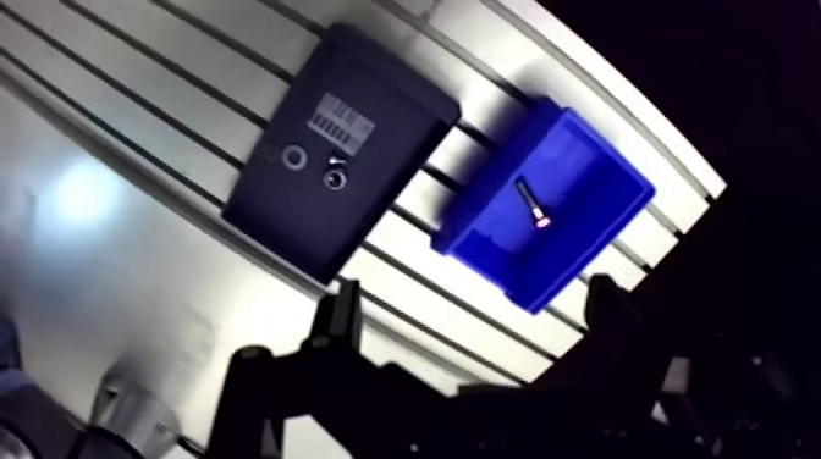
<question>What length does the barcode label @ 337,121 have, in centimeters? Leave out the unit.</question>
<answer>5.0</answer>
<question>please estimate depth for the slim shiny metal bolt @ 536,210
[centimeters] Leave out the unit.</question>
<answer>40.7</answer>
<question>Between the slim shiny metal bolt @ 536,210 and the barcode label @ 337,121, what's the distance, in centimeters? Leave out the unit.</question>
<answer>19.3</answer>
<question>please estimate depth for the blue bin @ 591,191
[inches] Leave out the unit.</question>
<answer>15.6</answer>
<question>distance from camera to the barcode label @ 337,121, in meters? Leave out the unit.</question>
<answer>0.395</answer>
